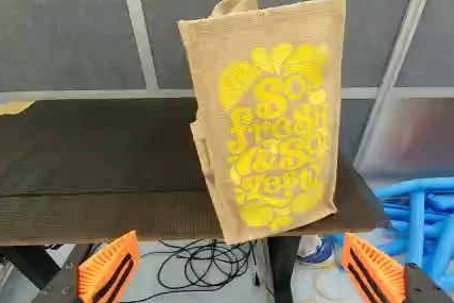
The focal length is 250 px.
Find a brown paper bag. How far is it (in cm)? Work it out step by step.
Pixel: (279, 120)
Edges: (261, 8), (283, 231)
Size in the image = sqrt((283 - 261)^2 + (231 - 8)^2) = 224 px
Actual size ≈ 32.2 cm
Depth = focal length * actual size / size in the image = 250 * 32.2 / 224 = 35.9 cm
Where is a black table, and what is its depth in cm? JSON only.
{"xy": [30, 178], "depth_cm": 56.6}
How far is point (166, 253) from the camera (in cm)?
117.0
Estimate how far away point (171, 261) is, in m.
1.141
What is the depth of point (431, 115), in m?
1.067
